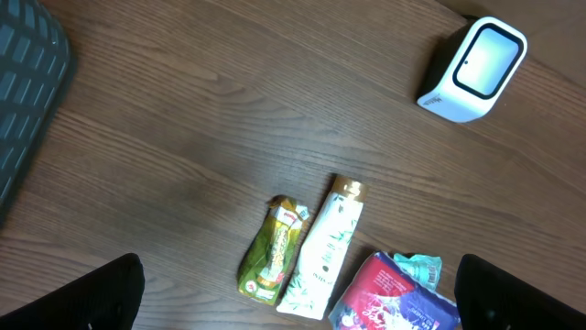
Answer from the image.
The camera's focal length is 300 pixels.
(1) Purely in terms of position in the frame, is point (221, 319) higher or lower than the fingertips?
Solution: lower
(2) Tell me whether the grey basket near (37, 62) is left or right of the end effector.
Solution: left
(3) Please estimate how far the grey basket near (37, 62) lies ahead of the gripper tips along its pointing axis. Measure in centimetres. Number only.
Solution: 24.2
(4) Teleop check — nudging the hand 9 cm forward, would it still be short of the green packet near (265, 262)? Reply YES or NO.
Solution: YES
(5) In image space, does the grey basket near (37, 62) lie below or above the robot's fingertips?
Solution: above
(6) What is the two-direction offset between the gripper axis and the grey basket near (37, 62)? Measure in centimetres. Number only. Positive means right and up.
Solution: (-26.0, 3.5)
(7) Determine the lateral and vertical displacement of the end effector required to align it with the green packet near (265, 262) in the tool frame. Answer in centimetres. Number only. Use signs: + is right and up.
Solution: (-3.7, -20.9)
